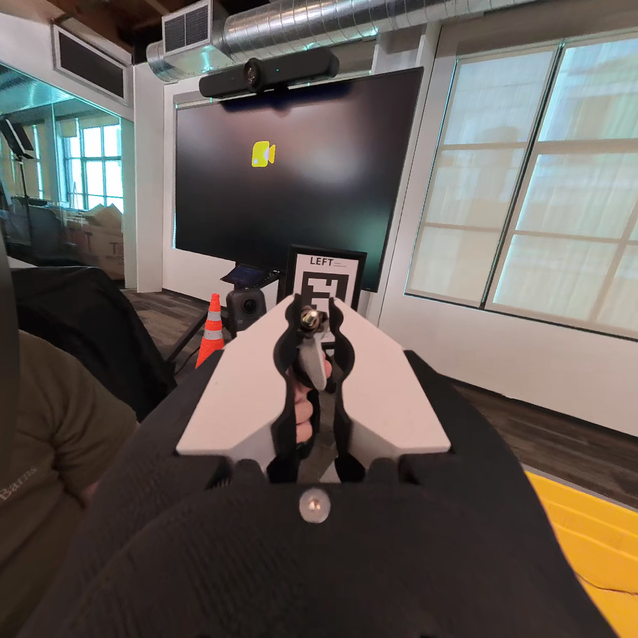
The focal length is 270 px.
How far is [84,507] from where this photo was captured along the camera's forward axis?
0.28 meters

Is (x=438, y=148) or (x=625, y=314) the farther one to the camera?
(x=438, y=148)

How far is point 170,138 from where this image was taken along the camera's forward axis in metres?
3.88

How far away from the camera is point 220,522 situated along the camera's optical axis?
1.89 inches

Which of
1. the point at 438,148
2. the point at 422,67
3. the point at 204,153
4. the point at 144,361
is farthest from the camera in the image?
the point at 438,148

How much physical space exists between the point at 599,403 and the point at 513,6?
10.158ft

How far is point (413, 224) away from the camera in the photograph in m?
2.59

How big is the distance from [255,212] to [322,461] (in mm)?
1489

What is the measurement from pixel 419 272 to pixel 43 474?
9.242 ft

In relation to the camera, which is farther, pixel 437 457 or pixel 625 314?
pixel 625 314

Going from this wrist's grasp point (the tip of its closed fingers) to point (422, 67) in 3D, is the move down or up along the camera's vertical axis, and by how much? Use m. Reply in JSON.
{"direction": "up", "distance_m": 1.030}

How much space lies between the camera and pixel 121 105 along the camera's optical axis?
3666 mm

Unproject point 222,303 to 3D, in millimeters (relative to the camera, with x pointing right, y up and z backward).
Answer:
(-1396, 219, -3883)

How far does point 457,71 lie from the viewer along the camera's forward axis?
2.31 metres

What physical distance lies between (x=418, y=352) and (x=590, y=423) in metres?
1.45

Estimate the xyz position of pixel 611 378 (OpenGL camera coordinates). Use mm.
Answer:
(2271, -460, -2076)

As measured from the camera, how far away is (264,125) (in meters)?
1.53

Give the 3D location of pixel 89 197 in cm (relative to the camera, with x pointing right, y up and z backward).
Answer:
(-360.9, 191.8, -421.6)

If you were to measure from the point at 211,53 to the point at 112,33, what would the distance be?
6.894 feet

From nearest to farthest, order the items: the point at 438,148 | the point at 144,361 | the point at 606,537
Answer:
1. the point at 606,537
2. the point at 144,361
3. the point at 438,148

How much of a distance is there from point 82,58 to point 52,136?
4.218 ft

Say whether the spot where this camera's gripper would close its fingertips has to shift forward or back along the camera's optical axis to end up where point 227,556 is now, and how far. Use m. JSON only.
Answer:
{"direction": "back", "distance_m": 0.109}

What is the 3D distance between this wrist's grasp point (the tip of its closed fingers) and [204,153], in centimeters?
212.1

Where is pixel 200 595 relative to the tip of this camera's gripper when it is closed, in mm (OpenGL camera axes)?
(-16, -55, 113)

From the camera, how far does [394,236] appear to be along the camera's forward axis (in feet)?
8.63

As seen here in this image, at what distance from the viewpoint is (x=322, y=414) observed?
180.6cm

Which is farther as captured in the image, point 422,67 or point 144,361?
point 422,67
